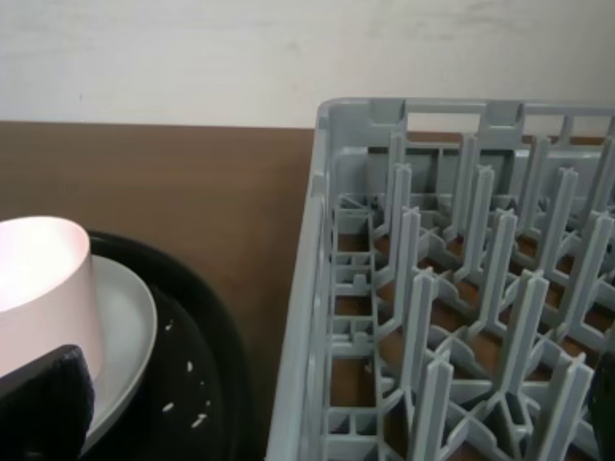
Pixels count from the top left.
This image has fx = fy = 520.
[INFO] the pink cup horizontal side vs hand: left
